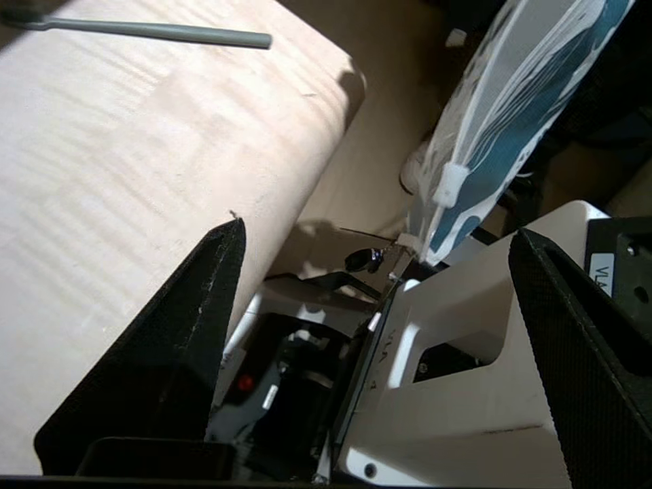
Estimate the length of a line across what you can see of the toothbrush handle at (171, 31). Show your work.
Actual size ≈ 15.0 cm
Endpoints: (49, 20), (271, 41)
Apparent size = sqrt((271 - 49)^2 + (41 - 20)^2) = 223 px
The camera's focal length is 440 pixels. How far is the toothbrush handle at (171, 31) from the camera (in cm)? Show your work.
Distance from the camera = focal length * actual size / apparent size = 440 * 15.0 / 223 = 29.6 cm
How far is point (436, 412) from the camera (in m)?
0.282
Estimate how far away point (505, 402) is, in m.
0.225
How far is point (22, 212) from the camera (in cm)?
23.9
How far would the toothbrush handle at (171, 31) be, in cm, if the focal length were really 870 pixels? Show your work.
Distance from the camera = focal length * actual size / apparent size = 870 * 15.0 / 223 = 58.5 cm
